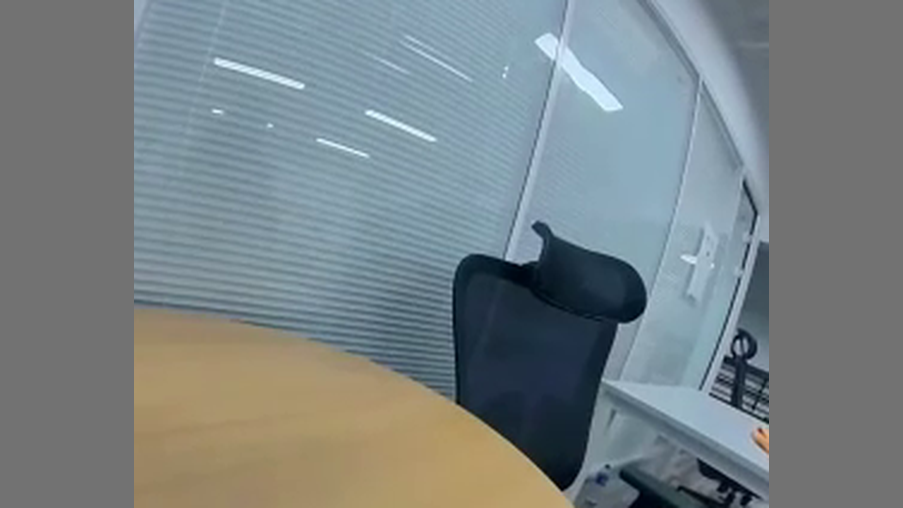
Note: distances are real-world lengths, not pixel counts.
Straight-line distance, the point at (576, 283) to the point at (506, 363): 20.9 centimetres.
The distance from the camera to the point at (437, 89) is 90.4 centimetres.
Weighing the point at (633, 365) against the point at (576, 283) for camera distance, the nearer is the point at (576, 283).
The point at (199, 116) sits 60.5 centimetres from the camera.
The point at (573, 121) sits 121.4 centimetres from the camera.
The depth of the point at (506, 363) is 72.1 centimetres.
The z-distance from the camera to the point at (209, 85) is 60.9 centimetres.
